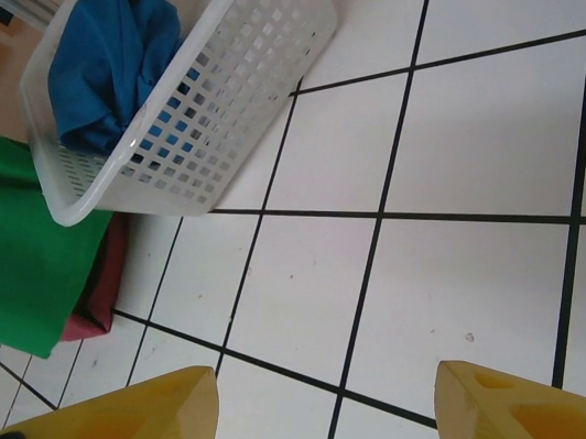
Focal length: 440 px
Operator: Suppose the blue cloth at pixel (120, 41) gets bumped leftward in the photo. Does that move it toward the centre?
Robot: no
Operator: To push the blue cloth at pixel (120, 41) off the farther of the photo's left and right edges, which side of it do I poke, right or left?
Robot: left
